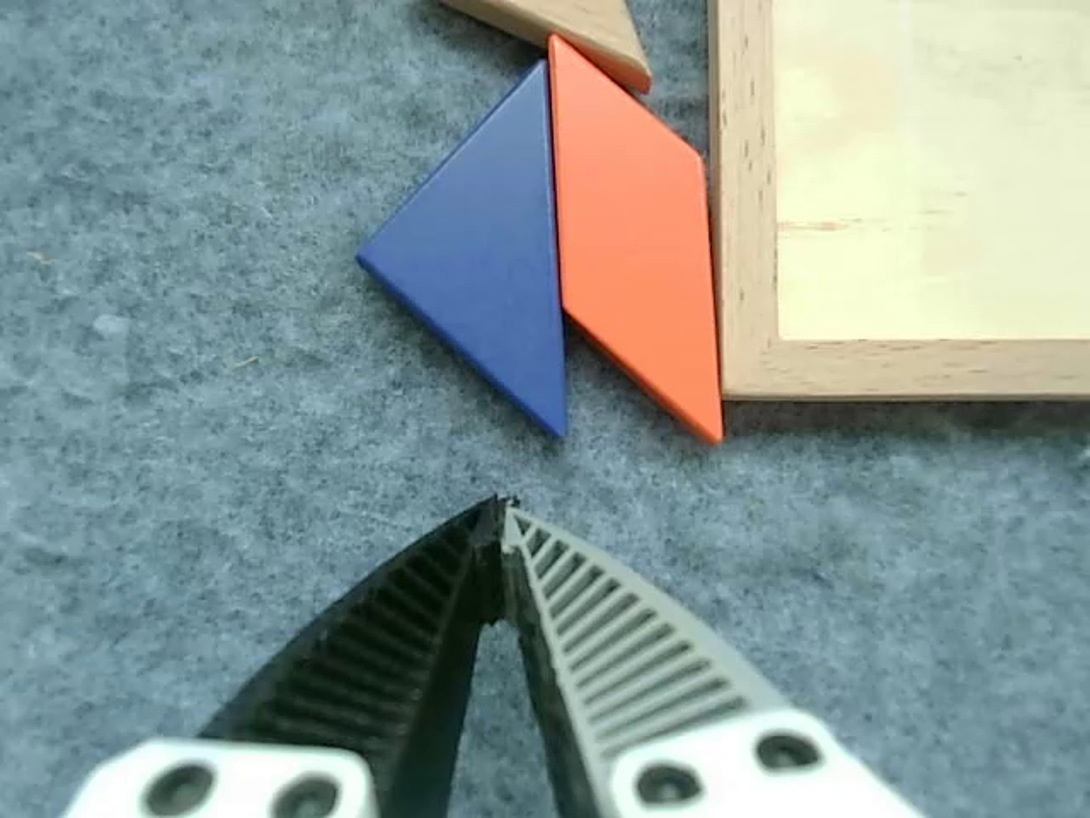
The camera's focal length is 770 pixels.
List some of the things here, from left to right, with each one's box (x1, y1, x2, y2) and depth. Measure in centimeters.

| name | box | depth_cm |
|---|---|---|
| blue triangle block | [358, 61, 567, 435] | 12.7 |
| red parallelogram block | [550, 36, 724, 443] | 12.8 |
| wooden tray | [708, 0, 1090, 399] | 13.3 |

